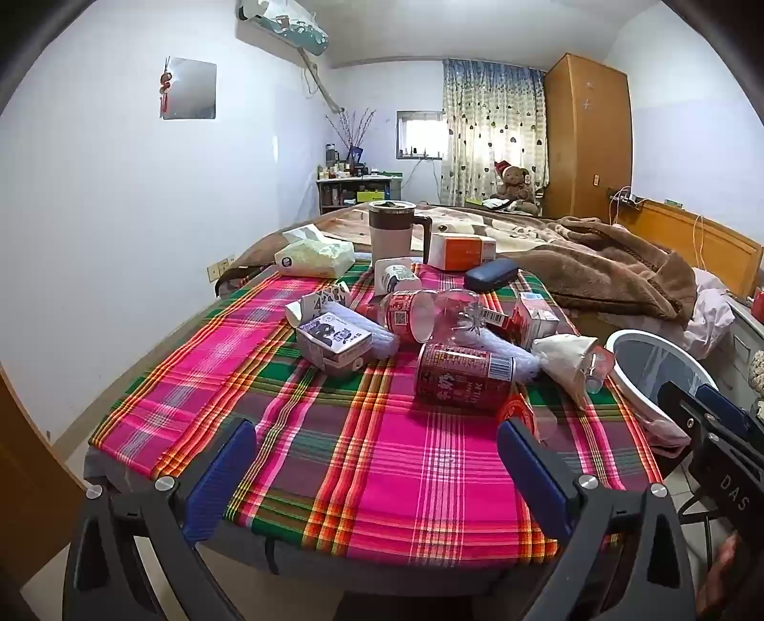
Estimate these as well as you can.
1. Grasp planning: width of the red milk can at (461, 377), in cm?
5.2 cm wide.
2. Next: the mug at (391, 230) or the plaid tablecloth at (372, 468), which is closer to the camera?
the plaid tablecloth
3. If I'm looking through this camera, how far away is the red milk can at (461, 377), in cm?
23.8 cm or so.
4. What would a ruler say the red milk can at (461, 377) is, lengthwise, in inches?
Estimated 3.2 in.
